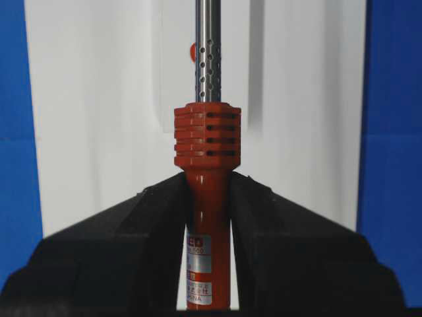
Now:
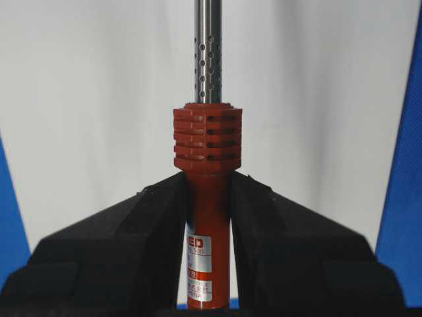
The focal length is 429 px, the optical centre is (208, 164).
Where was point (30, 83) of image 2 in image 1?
[88, 204]
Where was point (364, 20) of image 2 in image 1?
[337, 164]
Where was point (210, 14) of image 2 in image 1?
moved
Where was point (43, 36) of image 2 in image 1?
[102, 171]
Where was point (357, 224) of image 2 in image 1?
out of view
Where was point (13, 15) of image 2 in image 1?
[83, 156]
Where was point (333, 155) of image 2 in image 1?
hidden
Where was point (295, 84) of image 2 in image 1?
hidden
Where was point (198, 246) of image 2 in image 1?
moved
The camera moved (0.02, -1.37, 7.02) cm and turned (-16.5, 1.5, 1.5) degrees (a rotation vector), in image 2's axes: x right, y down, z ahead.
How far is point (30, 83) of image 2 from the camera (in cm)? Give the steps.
In image 1: (88, 204)
Lens distortion: small
Without the rotation = (88, 204) rotated by (16.5, -1.5, -1.5) degrees = (73, 82)
Parallax in x = 73 - 30 = 43 px
Pixels from centre = 73 - 208 = -135 px
Depth = (focal length · move right - pixels from centre · move ahead) / parallax = (429 · 0.02 - (-135) · 7.02) / 43 = (8.58 - (-947.7)) / 43 = 956.28 / 43 = 22.2 cm
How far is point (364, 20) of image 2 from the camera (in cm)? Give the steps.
In image 1: (337, 164)
Lens distortion: small
Without the rotation = (337, 164) rotated by (16.5, -1.5, -1.5) degrees = (328, 34)
Parallax in x = 328 - 364 = -36 px
Pixels from centre = 328 - 208 = 120 px
Depth = (focal length · move right - pixels from centre · move ahead) / parallax = (429 · 0.02 - 120 · 7.02) / (-36) = (8.58 - 842.4) / (-36) = -833.82 / (-36) = 23.2 cm
